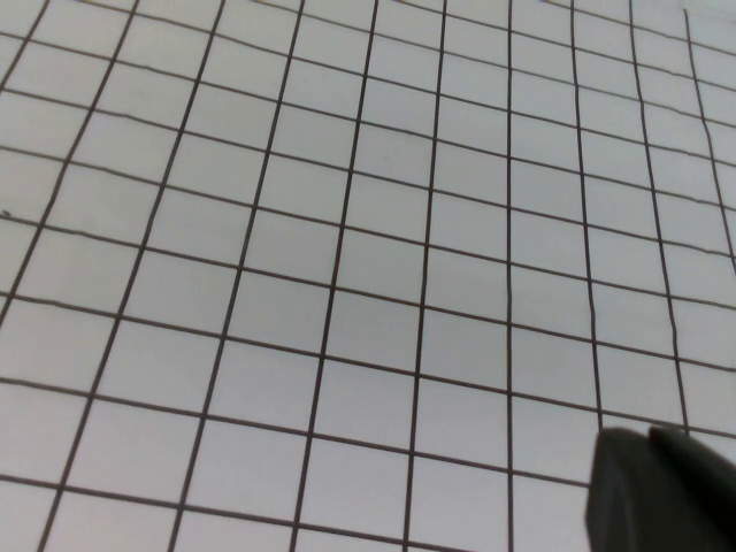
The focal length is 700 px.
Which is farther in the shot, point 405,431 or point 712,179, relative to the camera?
point 712,179

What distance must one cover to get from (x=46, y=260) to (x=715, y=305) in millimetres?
496

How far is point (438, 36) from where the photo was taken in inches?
24.96

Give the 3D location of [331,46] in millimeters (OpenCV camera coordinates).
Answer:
(-29, -208, 597)

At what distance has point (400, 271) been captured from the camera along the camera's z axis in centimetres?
50.5

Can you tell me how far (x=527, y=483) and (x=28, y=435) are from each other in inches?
11.95

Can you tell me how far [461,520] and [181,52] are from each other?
408 mm

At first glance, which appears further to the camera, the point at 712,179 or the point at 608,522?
the point at 712,179

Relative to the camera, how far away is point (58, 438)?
403 mm

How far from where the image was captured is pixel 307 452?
1.414ft

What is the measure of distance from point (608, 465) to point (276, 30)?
554 mm

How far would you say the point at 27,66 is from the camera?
517 millimetres

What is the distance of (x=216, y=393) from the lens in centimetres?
43.5

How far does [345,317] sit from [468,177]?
0.169 m

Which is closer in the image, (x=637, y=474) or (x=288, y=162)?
(x=637, y=474)

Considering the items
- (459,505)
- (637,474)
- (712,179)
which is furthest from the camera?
(712,179)

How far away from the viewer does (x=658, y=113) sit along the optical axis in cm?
65.4

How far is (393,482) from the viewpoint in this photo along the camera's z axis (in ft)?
1.422

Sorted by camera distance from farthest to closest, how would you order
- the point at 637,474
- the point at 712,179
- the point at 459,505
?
1. the point at 712,179
2. the point at 459,505
3. the point at 637,474

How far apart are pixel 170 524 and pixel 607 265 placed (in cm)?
37.1

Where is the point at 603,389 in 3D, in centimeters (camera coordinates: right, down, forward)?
(16.8, 7.0, 49.8)

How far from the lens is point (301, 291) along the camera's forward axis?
480mm

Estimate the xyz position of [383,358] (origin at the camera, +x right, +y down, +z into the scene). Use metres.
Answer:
(0.012, 0.045, 0.470)
